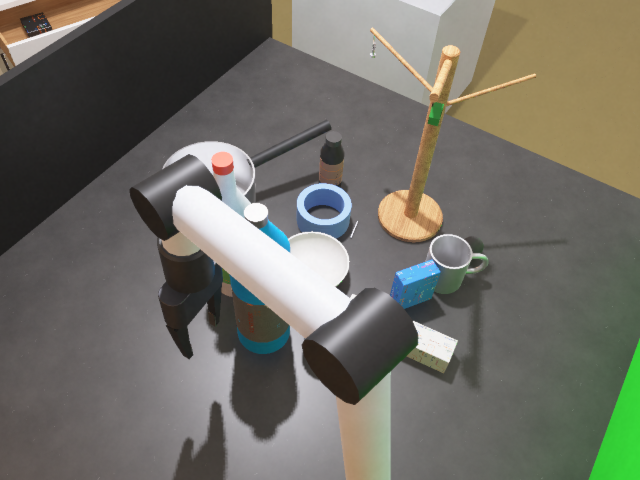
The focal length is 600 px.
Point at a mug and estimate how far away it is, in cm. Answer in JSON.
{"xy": [453, 256], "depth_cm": 109.4}
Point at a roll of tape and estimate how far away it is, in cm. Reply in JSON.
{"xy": [328, 199], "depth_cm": 117.5}
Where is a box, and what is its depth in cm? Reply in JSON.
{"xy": [415, 284], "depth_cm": 99.7}
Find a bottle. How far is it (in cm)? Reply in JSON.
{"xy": [332, 160], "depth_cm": 114.2}
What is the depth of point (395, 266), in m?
1.108
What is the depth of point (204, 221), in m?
0.543
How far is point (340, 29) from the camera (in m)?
2.086
